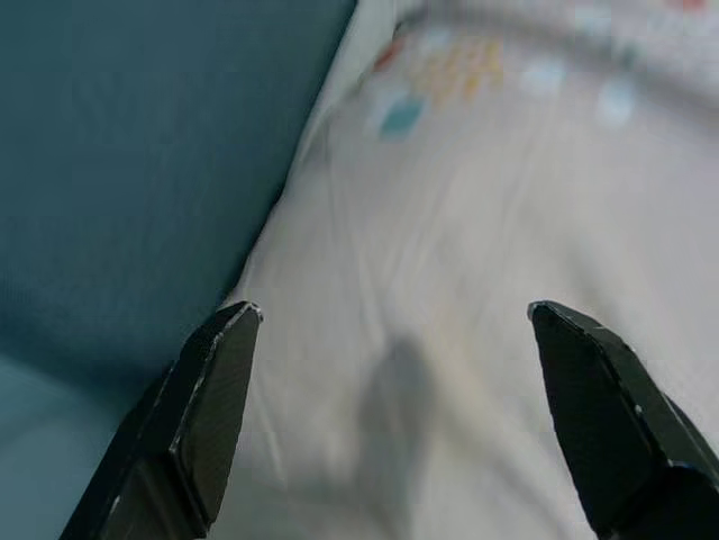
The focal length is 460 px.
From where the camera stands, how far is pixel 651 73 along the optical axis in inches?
7.90

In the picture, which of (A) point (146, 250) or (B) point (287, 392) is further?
(A) point (146, 250)

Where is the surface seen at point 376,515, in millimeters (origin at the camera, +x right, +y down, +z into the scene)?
(5, 79, 147)

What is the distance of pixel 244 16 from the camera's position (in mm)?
280

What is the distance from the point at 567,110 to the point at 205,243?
211 millimetres

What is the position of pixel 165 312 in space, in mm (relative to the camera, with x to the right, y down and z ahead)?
(-110, 24, 258)

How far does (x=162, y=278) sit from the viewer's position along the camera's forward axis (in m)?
0.251

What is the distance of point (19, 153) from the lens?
161 millimetres

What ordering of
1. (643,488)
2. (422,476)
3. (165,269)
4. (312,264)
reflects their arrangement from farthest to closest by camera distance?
(165,269) → (312,264) → (422,476) → (643,488)

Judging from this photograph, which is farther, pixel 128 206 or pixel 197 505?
pixel 128 206

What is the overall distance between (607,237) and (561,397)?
0.092m

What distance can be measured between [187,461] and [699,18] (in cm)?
28.2

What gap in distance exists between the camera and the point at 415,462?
147mm

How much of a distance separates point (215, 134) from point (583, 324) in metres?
0.242

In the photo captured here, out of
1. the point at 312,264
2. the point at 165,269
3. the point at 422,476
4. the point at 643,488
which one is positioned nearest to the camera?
the point at 643,488

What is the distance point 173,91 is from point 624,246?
0.216 m

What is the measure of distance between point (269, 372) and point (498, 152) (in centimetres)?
12.8

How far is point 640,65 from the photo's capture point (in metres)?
0.204

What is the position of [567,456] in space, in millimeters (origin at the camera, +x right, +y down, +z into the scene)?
(40, 37, 90)

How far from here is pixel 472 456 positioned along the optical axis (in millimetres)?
141

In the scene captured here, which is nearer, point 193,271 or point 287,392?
point 287,392

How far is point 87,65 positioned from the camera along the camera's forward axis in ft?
0.593

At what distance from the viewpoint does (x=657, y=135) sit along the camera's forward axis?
184mm
